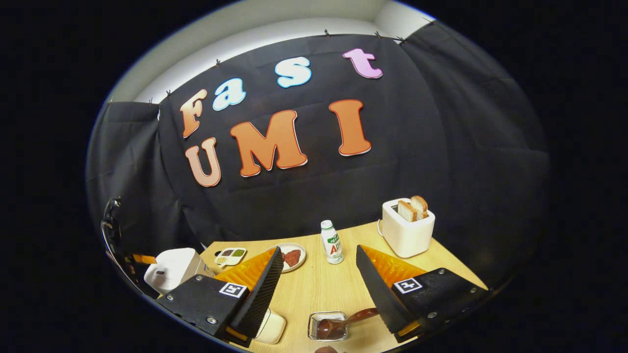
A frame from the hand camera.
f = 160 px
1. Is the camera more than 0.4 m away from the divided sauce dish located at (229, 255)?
Yes.
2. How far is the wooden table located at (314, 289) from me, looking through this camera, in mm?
379
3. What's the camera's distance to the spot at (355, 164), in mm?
761
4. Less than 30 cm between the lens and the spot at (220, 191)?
No.
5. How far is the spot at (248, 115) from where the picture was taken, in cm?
71.8
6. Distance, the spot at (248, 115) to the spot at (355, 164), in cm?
63.4
